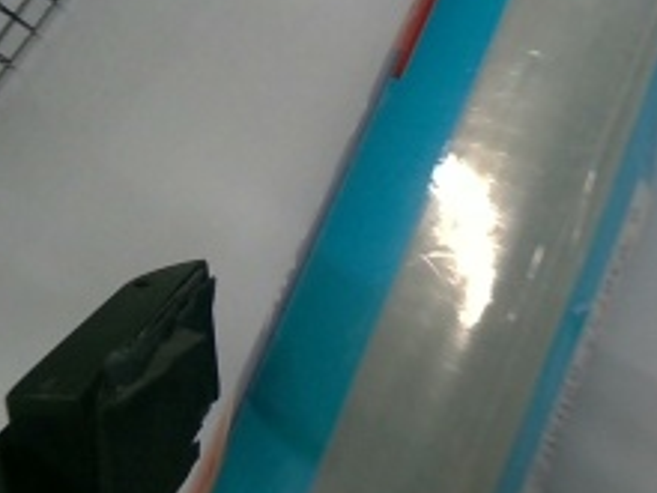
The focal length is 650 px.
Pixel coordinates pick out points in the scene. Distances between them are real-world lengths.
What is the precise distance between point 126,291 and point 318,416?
36 mm

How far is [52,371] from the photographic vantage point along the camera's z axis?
0.071 metres

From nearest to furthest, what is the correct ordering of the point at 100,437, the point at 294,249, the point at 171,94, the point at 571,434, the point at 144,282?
the point at 100,437, the point at 144,282, the point at 571,434, the point at 294,249, the point at 171,94

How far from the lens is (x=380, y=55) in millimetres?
177

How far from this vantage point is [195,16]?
20.2 centimetres

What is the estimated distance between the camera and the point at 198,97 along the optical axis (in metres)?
0.194

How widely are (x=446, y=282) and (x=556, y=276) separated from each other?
0.018 meters

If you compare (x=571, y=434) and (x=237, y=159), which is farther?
(x=237, y=159)

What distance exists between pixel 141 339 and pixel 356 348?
1.49 inches

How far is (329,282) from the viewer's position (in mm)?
111

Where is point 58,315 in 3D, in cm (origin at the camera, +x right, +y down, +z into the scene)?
(-7.5, 2.0, 19.2)

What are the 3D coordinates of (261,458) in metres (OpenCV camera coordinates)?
(-0.010, 0.034, 0.104)

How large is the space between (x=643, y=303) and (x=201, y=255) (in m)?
0.113

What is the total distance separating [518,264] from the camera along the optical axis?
103mm

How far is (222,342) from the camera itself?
17.2 centimetres

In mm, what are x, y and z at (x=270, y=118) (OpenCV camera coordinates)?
(-16, -36, 184)

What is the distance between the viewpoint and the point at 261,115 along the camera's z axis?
185 mm

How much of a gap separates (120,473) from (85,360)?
0.013 m

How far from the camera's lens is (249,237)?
0.580 ft

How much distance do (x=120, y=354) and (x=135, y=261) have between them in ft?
0.385

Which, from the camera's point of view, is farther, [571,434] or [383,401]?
[571,434]

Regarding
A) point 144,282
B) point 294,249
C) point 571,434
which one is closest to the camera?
point 144,282

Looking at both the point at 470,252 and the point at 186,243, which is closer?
the point at 470,252
